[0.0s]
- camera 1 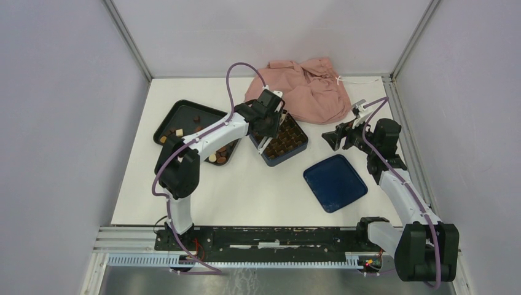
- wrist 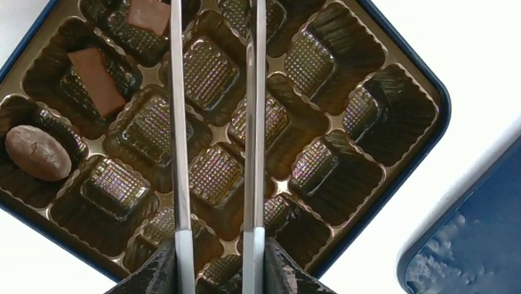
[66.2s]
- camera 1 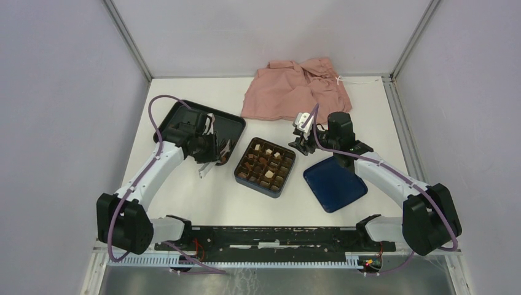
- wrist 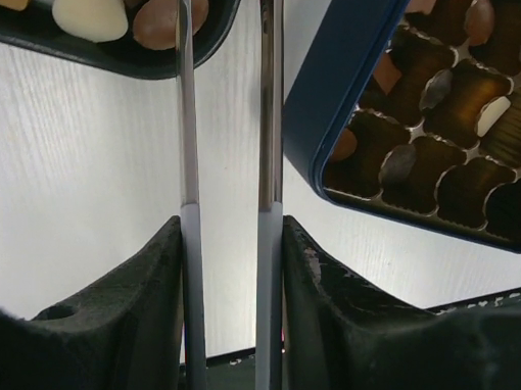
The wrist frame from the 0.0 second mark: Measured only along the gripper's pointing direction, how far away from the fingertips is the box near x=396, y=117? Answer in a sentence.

Only counting the approach direction, the box near x=396, y=117 is forward of the fingertip plane by 9.8 centimetres.

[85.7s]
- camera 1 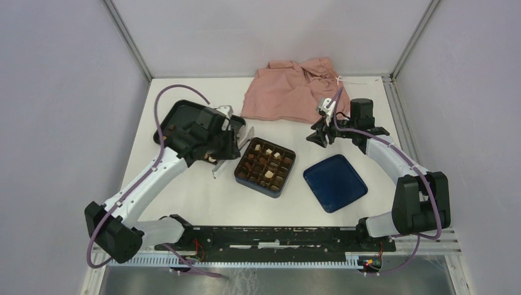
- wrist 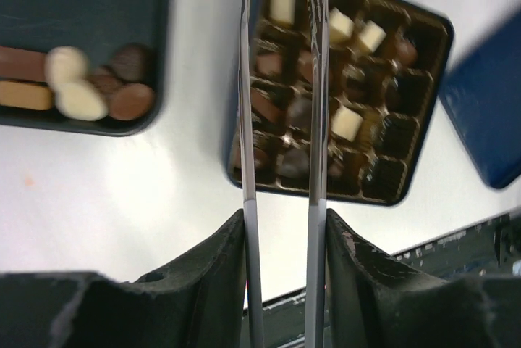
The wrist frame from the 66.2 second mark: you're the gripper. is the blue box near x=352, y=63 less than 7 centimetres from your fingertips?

no

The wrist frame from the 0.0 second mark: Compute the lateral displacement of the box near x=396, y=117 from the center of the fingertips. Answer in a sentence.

The side-to-side move that centers the gripper on the box near x=396, y=117 is 10.2 centimetres right.

